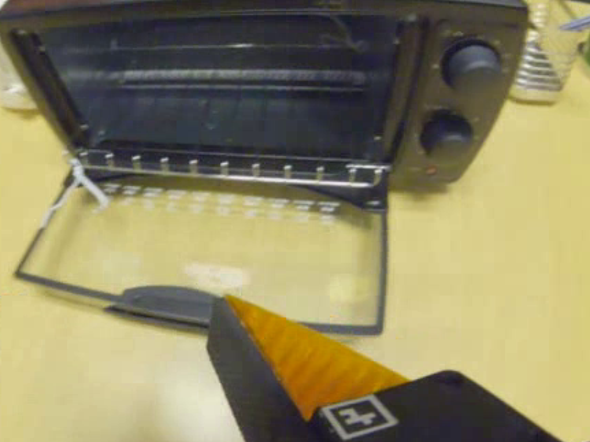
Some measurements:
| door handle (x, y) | column 164, row 304 |
